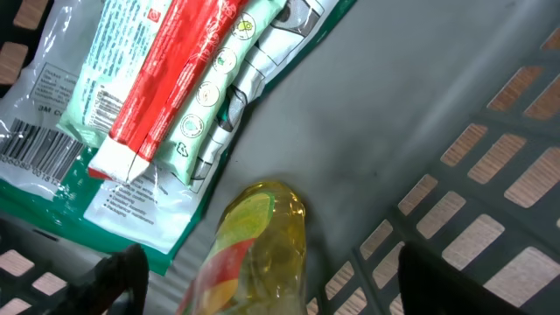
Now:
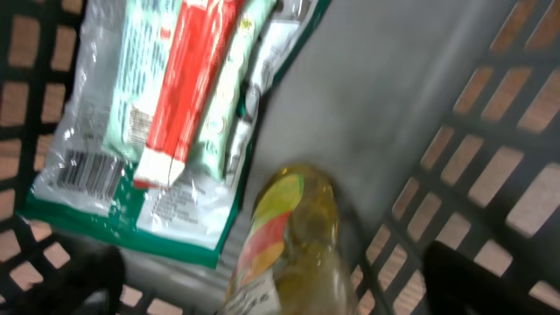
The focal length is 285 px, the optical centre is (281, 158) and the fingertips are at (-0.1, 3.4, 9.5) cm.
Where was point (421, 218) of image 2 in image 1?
[388, 266]
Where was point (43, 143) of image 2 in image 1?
out of view
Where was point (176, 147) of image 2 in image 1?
[142, 143]
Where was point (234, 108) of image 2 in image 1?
[216, 111]
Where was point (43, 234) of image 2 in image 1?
out of view
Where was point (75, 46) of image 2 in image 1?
[49, 3]
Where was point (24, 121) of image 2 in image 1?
out of view
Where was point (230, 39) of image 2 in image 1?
[225, 39]
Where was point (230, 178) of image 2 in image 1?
[198, 183]
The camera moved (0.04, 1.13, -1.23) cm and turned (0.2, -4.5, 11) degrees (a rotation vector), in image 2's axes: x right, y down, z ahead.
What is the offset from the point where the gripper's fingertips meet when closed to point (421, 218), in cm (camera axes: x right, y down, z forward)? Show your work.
Match in image 1: (388, 266)
Lens distortion: small
With the camera's turn undone = (388, 266) rotated by (-0.2, 4.5, -11) degrees = (434, 246)
Shift in y = 246 - 218 = 28 px
Pixels from centre = 246 - 158 = 88 px
Depth = (focal length * move down - pixels from centre * move ahead) / shift = (285 * 1.13 - 88 * (-1.23)) / 28 = (322.05 - (-108.24)) / 28 = 430.29 / 28 = 15.4 cm
Right of the camera = (x - centre x) * depth / focal length = (421 - 281) * 15.4 / 285 = 7.6 cm
Down from the camera = (y - centre y) * depth / focal length = (218 - 158) * 15.4 / 285 = 3.2 cm
From the fingertips = (right, down, depth) - fingertips = (7.6, 3.2, 15.4) - (-0.1, 3.4, 9.5) = (7.7, -0.2, 5.9) cm
Between the fingers? no
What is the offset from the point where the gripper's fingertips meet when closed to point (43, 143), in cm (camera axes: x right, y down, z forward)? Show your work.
Match in image 1: out of view, so can't triangulate
Depth ~ 18.0 cm
Right of the camera ~ -15.2 cm
Down from the camera ~ -0.9 cm
From the fingertips = (right, down, depth) - fingertips = (-15.2, -0.9, 18.0) - (-0.1, 3.4, 9.5) = (-15.1, -4.3, 8.5) cm
Between the fingers? no
